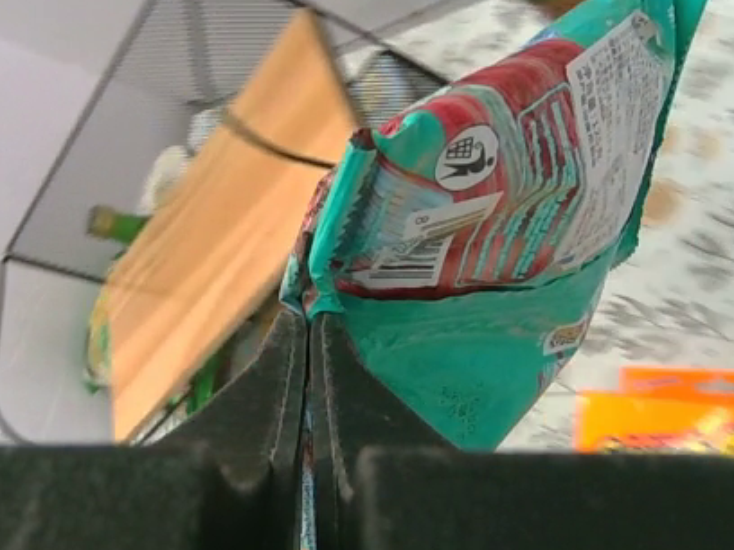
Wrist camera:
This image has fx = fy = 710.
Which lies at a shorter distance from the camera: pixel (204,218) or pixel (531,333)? Pixel (531,333).
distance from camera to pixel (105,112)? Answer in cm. 44.5 centimeters.
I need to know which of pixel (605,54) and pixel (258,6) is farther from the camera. Pixel (258,6).
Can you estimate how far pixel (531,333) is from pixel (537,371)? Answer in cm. 1.2 centimeters.
